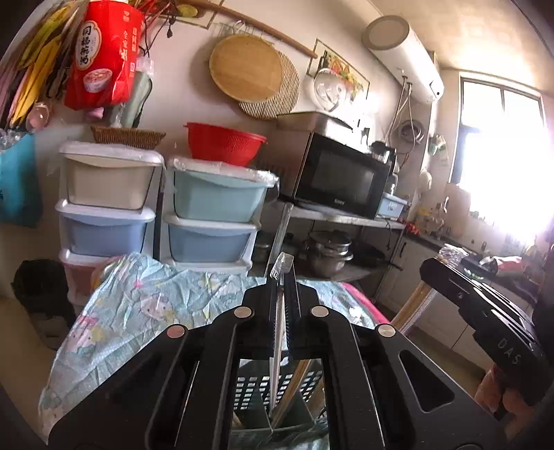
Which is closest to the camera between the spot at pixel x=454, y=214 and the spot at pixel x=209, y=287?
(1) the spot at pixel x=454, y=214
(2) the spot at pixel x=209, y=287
2
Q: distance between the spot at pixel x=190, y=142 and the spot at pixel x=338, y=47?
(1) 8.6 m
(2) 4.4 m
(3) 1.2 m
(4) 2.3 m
3
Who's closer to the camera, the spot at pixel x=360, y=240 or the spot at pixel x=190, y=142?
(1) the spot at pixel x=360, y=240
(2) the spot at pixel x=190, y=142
2
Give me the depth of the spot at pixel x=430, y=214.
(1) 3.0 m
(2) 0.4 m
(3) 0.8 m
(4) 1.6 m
4
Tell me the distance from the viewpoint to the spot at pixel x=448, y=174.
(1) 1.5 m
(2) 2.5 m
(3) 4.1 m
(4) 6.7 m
1
